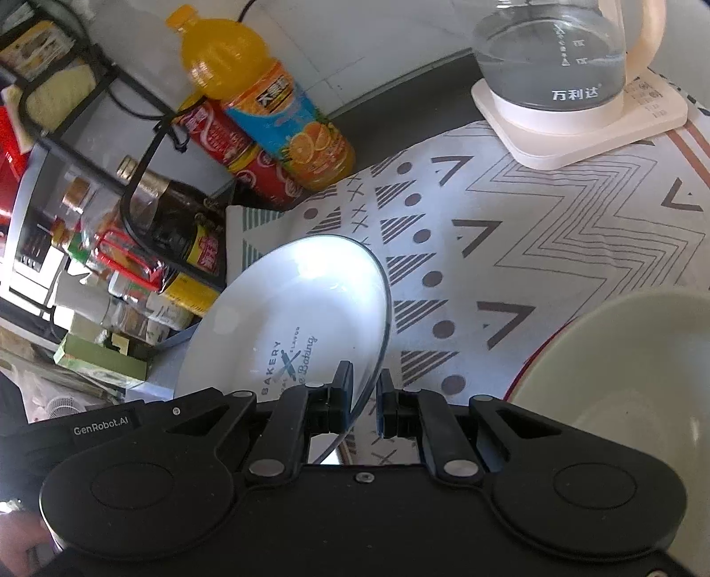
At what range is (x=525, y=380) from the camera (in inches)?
4.31

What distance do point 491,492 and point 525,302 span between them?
0.206 metres

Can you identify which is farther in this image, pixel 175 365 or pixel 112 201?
pixel 175 365

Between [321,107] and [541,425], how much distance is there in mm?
438

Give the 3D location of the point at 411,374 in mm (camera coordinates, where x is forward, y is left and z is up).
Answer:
(251, -36, -64)

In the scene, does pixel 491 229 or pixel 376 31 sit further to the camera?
pixel 376 31

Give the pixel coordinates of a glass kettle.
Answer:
(558, 57)

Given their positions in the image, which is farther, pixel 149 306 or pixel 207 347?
pixel 149 306

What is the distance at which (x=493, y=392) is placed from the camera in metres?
0.214

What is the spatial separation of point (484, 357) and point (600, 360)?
0.113 m

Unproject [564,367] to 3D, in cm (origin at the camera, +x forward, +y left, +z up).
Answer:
(11.4, -8.1, -3.0)

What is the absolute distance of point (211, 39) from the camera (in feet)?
0.727

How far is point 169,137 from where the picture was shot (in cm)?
34.8

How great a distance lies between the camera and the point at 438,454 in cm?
6.1

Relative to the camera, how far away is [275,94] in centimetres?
28.4

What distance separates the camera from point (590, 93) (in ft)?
0.598

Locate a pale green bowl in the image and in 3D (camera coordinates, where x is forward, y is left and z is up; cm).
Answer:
(621,377), at (12.5, -12.8, -4.2)

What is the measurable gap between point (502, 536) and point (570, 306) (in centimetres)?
21.4

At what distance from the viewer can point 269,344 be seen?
0.203 meters
